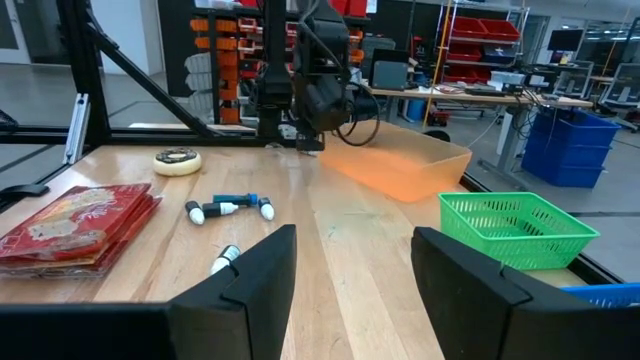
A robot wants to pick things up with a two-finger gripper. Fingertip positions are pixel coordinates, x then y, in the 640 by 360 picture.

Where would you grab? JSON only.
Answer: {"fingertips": [[252, 212], [278, 209]]}

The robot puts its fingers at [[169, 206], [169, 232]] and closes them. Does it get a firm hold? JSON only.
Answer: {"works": false, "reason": "misses"}

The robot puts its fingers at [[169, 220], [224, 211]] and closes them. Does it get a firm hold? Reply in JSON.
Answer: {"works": false, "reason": "finger_hits_object"}

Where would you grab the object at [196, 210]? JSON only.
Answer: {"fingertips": [[180, 211], [241, 210]]}

